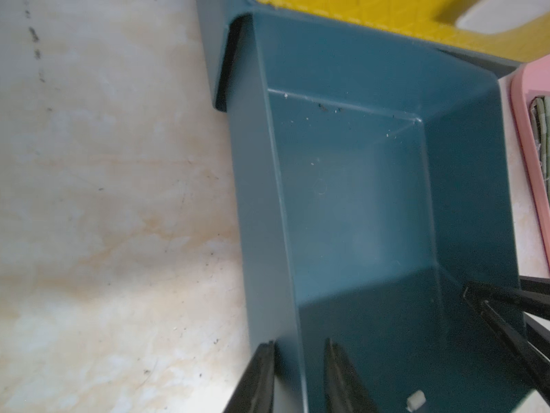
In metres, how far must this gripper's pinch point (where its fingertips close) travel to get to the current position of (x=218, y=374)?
0.072

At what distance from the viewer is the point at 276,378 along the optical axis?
0.089 m

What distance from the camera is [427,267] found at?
189 mm

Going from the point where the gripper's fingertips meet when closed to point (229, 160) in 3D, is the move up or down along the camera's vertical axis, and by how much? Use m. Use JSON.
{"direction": "up", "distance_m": 0.081}

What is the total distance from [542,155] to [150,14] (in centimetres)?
44.2

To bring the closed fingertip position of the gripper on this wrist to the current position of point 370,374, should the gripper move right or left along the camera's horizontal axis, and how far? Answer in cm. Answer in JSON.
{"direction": "right", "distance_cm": 6.2}

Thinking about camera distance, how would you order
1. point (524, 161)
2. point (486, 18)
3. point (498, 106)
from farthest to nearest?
1. point (524, 161)
2. point (498, 106)
3. point (486, 18)

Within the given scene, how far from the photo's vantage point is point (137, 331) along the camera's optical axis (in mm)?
125

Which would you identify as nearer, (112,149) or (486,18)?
(486,18)

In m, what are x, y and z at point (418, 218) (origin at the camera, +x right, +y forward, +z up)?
(0.125, 0.190, -0.010)

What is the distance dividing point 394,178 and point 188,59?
6.44 inches

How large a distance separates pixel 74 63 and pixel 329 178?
0.148 metres

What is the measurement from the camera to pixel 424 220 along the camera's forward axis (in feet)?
0.629

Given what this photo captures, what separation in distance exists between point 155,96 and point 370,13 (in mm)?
112

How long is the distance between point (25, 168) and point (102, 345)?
8.5 cm

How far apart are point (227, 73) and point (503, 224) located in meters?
0.205

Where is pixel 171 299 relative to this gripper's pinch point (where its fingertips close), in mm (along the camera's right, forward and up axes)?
(-65, 38, 6)

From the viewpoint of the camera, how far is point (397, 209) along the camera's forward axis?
0.182m

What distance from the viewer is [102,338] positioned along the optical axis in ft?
0.393

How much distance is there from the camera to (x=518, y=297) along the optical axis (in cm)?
13.7

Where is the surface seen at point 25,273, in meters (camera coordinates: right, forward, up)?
(-0.112, 0.112, -0.028)

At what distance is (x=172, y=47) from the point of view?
0.456 ft

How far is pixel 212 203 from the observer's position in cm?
14.2

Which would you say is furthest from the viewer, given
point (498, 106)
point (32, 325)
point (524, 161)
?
point (524, 161)

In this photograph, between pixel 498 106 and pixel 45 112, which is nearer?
pixel 45 112

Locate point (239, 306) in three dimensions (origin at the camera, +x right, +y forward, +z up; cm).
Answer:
(-2.1, 14.3, -5.8)

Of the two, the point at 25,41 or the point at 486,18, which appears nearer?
the point at 486,18
